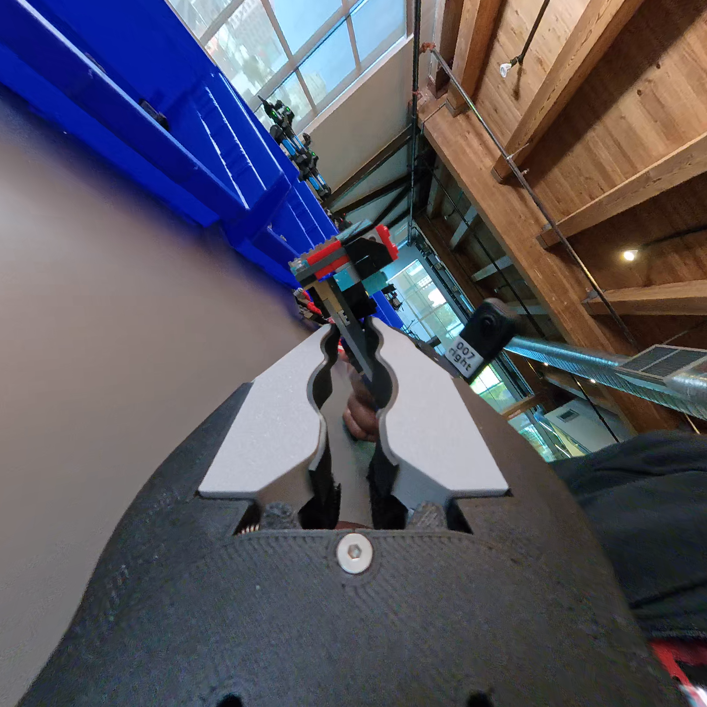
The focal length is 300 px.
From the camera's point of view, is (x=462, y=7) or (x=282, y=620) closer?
(x=282, y=620)

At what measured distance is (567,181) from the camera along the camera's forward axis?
3.69 m

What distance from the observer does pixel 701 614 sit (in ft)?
0.61

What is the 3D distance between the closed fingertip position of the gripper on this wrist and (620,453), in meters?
0.36

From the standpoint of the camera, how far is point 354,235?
0.12 metres

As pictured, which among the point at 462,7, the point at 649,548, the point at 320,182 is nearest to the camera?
the point at 649,548

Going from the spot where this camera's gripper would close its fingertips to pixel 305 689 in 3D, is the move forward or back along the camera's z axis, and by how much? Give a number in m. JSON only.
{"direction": "back", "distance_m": 0.115}

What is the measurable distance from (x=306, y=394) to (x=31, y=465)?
0.315 ft

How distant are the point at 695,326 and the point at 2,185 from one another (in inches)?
195.20

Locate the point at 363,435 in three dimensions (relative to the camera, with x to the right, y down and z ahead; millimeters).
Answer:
(11, 85, 308)

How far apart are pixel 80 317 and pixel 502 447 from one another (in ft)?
0.61

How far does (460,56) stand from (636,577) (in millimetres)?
5102

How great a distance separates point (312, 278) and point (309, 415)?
0.07m

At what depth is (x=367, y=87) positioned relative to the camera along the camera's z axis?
3757mm

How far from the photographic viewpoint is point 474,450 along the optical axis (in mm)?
72

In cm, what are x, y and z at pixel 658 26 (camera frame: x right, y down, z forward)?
(214.2, -229.7, 208.5)

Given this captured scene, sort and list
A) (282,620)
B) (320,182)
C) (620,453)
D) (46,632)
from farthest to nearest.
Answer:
1. (320,182)
2. (620,453)
3. (46,632)
4. (282,620)

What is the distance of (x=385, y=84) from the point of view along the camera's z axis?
12.835 ft

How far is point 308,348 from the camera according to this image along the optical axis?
0.11 metres

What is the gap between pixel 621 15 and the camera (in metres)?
2.04

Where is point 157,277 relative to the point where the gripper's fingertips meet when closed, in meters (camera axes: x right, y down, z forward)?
(-0.139, -0.037, 0.057)

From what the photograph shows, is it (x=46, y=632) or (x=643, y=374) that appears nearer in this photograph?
(x=46, y=632)

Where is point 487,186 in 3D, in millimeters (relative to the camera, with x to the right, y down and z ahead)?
(2058, -2562, 4562)

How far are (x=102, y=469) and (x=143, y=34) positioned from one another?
526mm

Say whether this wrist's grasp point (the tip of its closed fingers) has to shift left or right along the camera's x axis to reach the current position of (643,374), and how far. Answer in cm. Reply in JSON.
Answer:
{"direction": "right", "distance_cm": 275.9}

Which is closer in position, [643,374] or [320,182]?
[320,182]

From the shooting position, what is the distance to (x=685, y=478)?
0.856 feet
